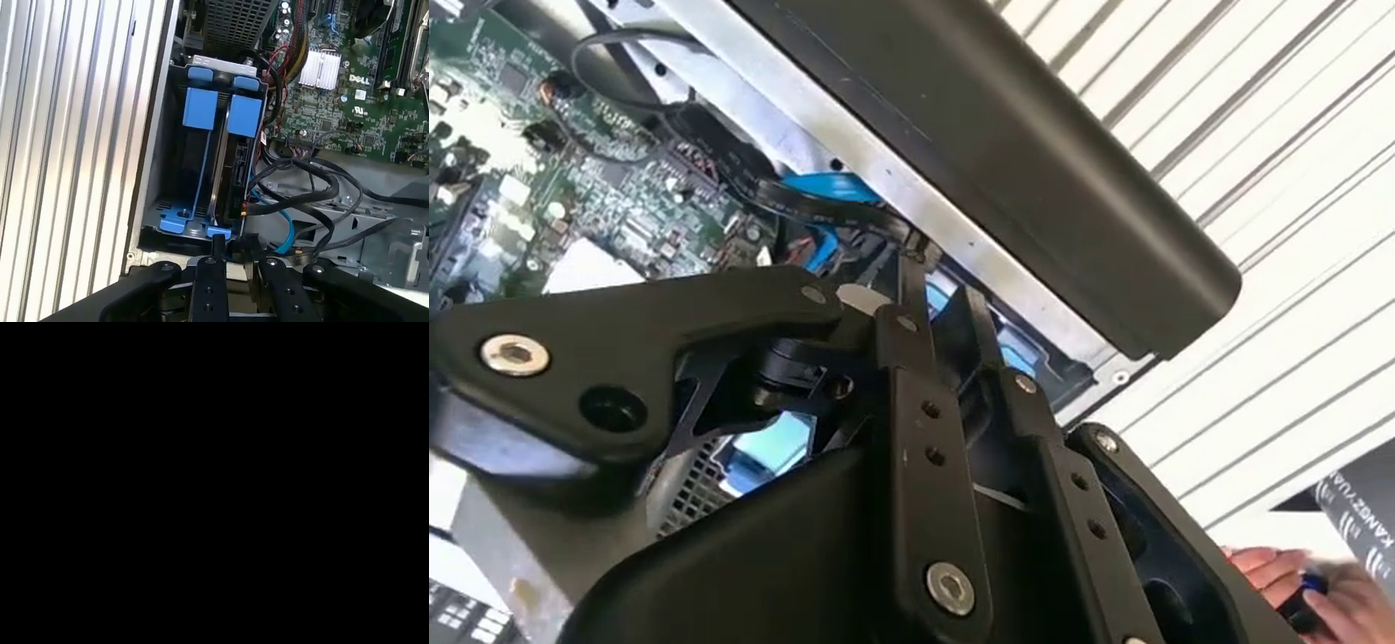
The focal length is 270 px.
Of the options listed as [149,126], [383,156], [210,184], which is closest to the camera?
[149,126]

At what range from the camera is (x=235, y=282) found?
0.568 feet

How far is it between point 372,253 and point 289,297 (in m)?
0.203

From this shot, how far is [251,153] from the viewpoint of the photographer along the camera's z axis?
190mm

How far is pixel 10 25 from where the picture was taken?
0.312 m

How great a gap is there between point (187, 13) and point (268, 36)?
15.6cm

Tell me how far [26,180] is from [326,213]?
343 mm

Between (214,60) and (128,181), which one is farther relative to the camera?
(128,181)

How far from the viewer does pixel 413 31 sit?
1.033ft

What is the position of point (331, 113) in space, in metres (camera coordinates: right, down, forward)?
(0.146, -0.063, 0.326)

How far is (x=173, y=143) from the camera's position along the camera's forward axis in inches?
12.31

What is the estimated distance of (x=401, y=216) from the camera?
10.94 inches

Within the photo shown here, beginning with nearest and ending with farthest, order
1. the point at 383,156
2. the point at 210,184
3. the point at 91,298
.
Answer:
the point at 91,298, the point at 210,184, the point at 383,156

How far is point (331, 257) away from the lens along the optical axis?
9.82 inches

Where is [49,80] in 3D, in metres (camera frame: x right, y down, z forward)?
(-0.201, -0.102, 0.320)

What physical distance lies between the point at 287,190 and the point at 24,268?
342 mm

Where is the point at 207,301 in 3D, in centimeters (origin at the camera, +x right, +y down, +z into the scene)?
(-0.2, 4.2, 8.1)

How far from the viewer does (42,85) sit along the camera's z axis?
0.319 metres

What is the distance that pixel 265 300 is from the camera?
95mm

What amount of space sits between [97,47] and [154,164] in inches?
9.05

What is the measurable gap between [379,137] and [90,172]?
1.208ft

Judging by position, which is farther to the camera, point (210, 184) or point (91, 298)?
point (210, 184)

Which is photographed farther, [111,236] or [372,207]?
[111,236]
